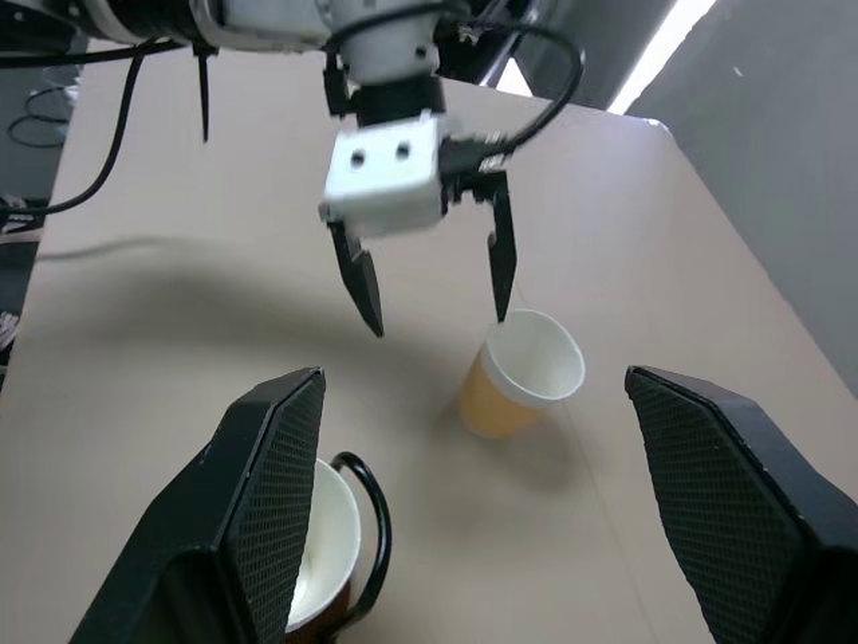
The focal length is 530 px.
Sanity check: how long is the paper cup @ (528, 365) really? No need to be exact.
Around 10cm, longest side.

Teleop here, how wide is the paper cup @ (528, 365) so I can set the jaws? No need to be exact.
It's about 6cm across.

